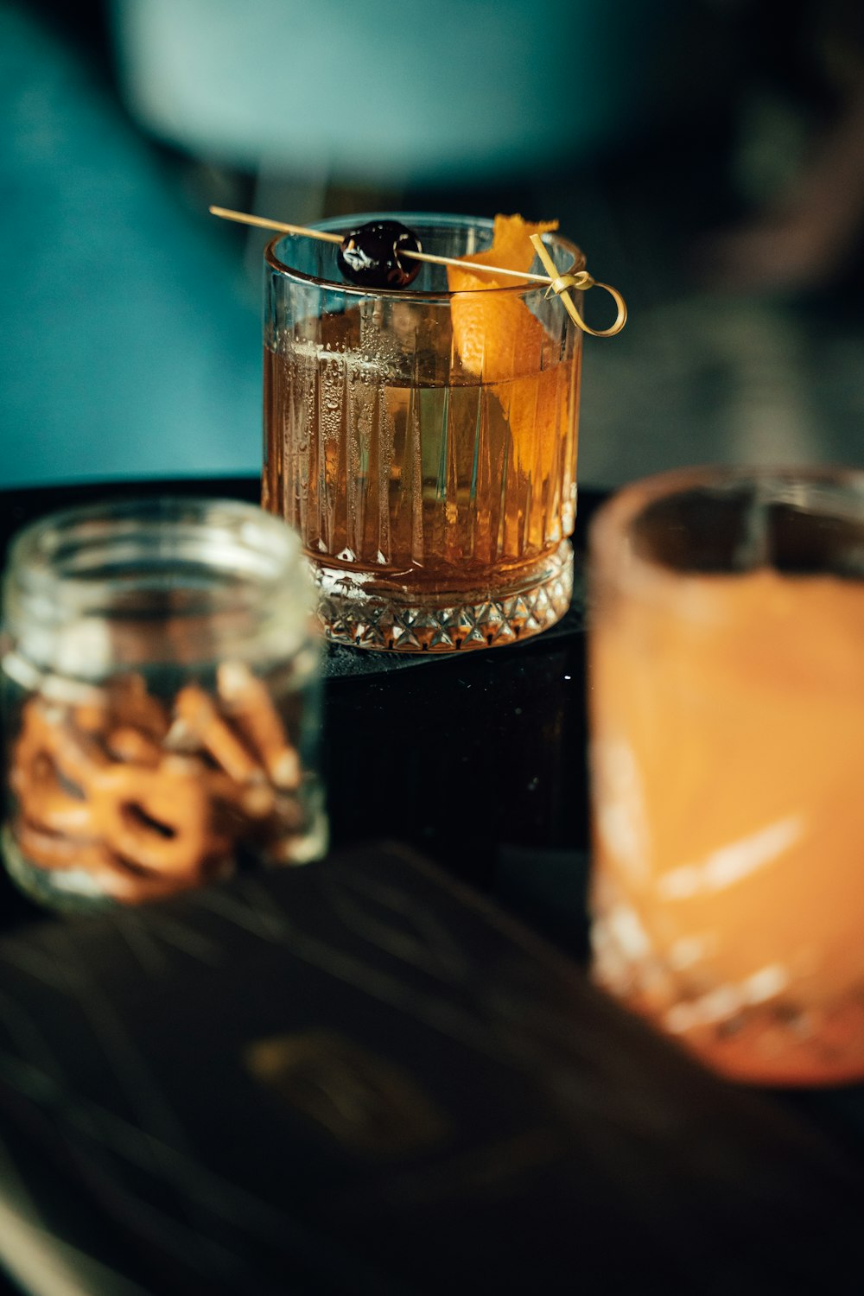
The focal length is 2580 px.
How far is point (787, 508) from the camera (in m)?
0.548
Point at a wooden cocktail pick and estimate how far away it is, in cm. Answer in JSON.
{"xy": [474, 266], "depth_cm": 66.2}
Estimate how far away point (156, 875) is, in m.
0.563
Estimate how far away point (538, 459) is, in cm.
68.2
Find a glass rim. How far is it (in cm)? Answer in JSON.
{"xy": [409, 292], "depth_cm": 64.1}
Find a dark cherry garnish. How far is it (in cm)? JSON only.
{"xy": [378, 256], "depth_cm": 67.4}
